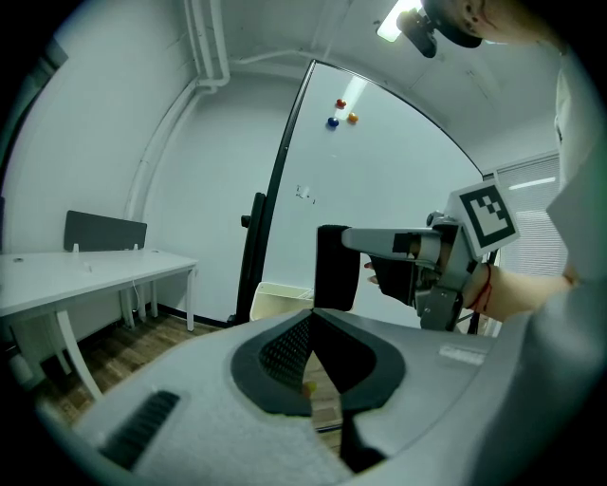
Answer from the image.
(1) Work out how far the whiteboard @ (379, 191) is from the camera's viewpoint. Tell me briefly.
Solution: The depth is 318 mm.
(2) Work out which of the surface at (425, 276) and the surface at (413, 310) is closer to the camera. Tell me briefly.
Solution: The surface at (425, 276) is nearer the lens.
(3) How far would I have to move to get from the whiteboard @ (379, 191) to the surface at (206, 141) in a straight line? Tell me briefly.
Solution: About 1807 mm apart.
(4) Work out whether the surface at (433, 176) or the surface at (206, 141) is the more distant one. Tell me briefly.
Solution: That would be the surface at (206, 141).
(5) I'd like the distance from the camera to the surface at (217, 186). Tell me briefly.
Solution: 1240 mm or so.
